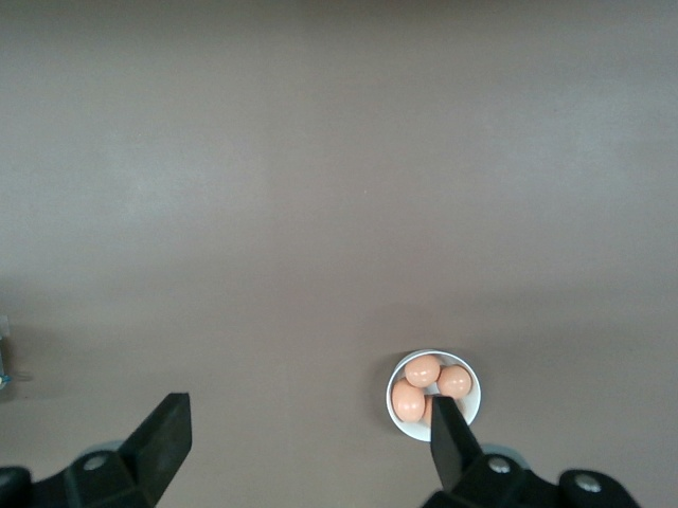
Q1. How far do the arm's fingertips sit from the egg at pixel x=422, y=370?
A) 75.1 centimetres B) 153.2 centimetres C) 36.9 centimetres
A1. C)

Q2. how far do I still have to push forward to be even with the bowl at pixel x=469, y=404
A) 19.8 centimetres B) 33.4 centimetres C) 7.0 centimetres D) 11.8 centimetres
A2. B)

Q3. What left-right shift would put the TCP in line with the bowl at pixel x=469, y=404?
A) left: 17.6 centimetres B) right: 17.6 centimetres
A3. B)

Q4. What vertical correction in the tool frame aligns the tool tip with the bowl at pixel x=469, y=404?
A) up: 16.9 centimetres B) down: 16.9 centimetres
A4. B)

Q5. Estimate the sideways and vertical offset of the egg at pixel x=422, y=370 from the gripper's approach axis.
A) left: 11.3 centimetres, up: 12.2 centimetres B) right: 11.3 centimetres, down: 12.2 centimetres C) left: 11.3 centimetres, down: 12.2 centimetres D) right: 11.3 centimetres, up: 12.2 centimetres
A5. B)

